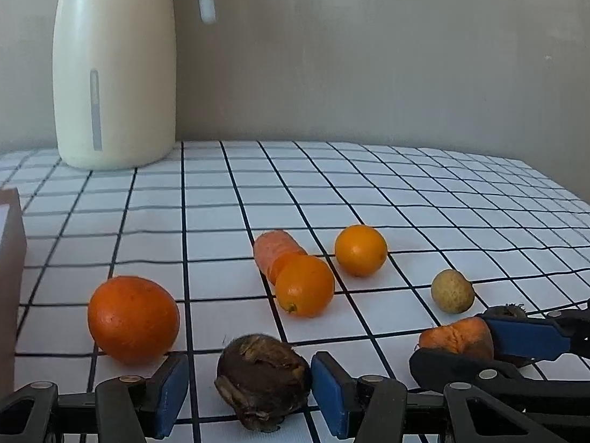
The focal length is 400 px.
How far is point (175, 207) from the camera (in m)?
0.327
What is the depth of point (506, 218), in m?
0.362
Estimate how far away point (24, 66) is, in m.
0.407
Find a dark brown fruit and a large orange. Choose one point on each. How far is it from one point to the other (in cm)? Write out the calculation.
Dark brown fruit: pixel (263, 377), depth ≈ 14.2 cm
Large orange: pixel (135, 319), depth ≈ 16.5 cm
Offset in the image plane ≈ 5.7 cm
Depth offset = 16.5 − 14.2 = 2.3 cm
Straight-line distance = √(offset in the image plane² + depth offset²) = √(5.7² + 2.3²) = 6.1 cm
